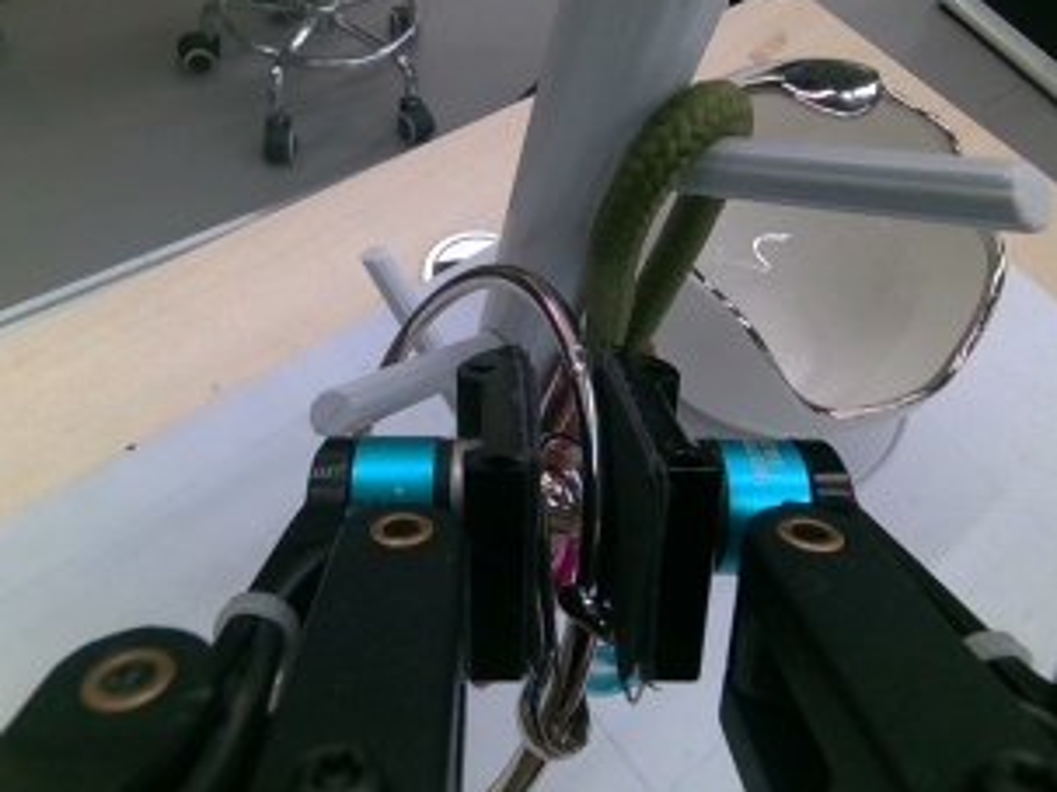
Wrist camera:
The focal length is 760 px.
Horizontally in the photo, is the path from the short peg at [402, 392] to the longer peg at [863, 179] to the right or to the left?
Right
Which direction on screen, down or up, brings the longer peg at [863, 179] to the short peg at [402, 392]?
Down
